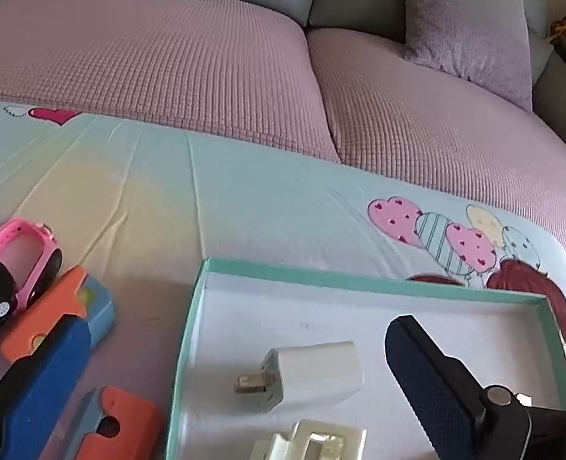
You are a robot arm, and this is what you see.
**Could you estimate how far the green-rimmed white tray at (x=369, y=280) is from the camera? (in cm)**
About 22.1 cm from the camera.

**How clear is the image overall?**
It is evenly lit but rather soft, with smeared fine detail.

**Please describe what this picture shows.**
A close view of a pale tabletop with hearts printed near its edge, holding a shallow box with small white objects in it and some colourful items to the left, with a pinkish ribbed sofa behind and dark gripper parts in front.

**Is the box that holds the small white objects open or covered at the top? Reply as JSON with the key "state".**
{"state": "open"}

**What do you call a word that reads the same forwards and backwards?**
A palindrome

